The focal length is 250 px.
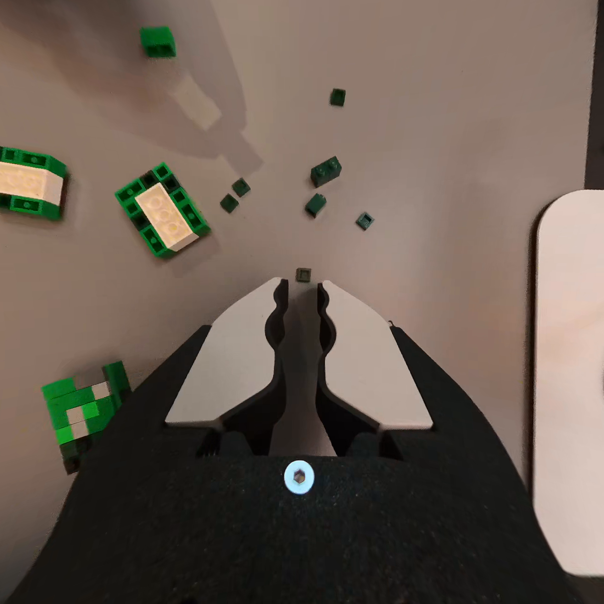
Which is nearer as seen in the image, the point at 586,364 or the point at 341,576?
the point at 341,576

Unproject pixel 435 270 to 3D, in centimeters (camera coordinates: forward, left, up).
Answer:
(15.4, -8.1, 1.9)

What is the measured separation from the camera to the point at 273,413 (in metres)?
0.073

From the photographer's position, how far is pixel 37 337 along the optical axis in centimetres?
14.9

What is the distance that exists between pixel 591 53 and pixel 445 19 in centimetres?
9.3

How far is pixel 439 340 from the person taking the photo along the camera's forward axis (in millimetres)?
154

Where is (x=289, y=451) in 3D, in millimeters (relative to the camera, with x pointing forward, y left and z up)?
(152, 8, -89)

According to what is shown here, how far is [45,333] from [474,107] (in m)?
0.292

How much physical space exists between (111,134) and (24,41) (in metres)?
0.074

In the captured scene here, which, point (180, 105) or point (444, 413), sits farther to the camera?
point (180, 105)

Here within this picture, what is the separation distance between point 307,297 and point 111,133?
0.152m

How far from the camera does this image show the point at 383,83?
15.4cm

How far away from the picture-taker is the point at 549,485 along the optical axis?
0.489 ft

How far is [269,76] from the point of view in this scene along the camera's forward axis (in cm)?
15.3

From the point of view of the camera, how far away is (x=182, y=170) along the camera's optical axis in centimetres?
15.2

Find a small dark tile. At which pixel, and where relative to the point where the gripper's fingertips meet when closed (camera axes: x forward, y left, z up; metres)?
(303, 274), offset (0.009, -0.001, 0.007)

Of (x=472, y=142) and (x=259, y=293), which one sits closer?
(x=259, y=293)

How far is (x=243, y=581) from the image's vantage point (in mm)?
38
